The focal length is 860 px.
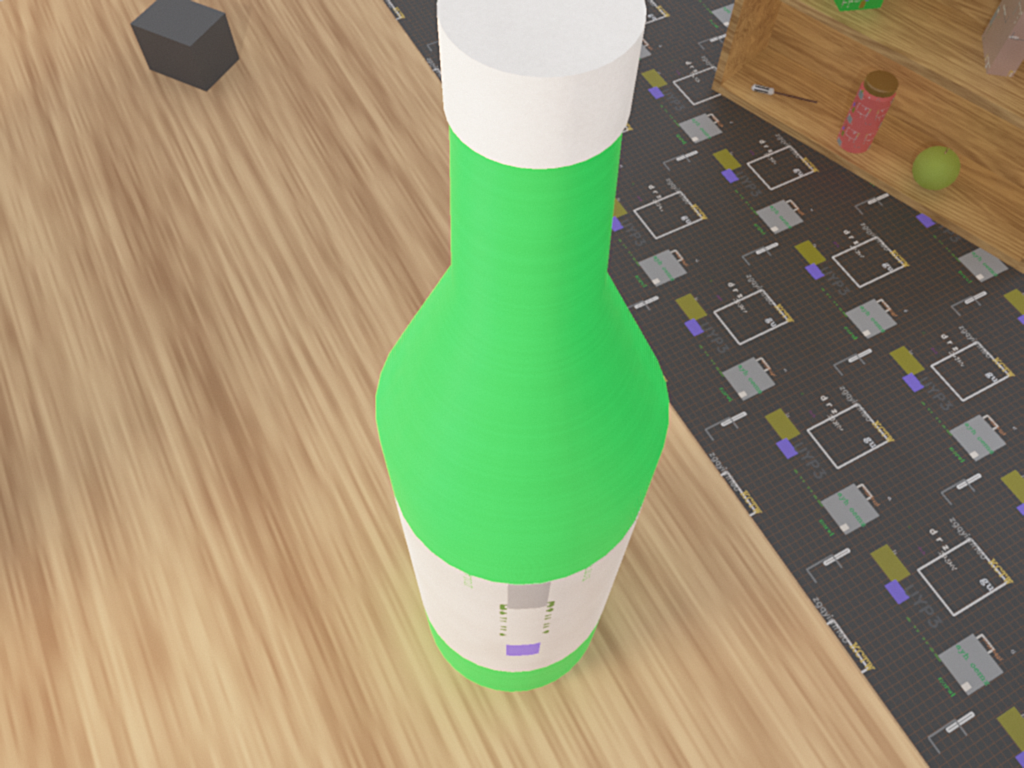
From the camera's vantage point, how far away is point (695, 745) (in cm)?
35.4

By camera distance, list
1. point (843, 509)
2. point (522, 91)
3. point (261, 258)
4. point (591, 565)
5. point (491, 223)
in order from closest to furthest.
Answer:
point (522, 91), point (491, 223), point (591, 565), point (261, 258), point (843, 509)

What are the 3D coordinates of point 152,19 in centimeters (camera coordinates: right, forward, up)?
(-22.1, 52.9, 22.5)

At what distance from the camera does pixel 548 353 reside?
17.2cm

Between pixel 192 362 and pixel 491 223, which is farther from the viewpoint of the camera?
pixel 192 362

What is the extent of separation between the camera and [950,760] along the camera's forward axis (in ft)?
3.538

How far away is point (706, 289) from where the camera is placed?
1445mm

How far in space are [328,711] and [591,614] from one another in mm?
133

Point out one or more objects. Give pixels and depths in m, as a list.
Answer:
- bottle (525, 347): 0.171 m

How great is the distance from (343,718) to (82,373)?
224 mm

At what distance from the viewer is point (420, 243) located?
486 millimetres

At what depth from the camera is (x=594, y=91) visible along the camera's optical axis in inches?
4.73

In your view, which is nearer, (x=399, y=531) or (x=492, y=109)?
(x=492, y=109)

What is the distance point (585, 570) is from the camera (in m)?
0.238

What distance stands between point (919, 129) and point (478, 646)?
1630 mm

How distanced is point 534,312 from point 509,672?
0.690ft

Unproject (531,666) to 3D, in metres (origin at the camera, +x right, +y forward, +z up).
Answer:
(0.007, 0.324, -0.107)

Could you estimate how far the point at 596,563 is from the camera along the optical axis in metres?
0.239
